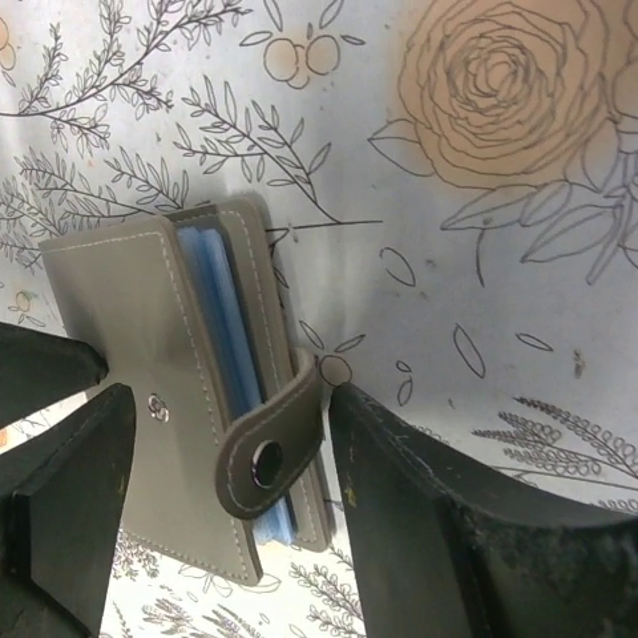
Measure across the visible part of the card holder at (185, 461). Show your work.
Real span ~ 10.2 cm
Opposite edges: (150, 218), (259, 578)
Span in pixels = sqrt((259 - 150)**2 + (578 - 218)**2) = 376 px
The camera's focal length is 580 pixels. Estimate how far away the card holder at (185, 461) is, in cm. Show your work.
Distance from the camera = focal length * real span / span in pixels = 580 * 10.2 / 376 = 15.7 cm
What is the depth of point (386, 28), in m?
0.117
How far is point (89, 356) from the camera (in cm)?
17.4
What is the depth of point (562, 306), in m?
0.115
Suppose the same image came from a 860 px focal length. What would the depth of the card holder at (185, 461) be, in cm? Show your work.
Distance from the camera = focal length * real span / span in pixels = 860 * 10.2 / 376 = 23.3 cm
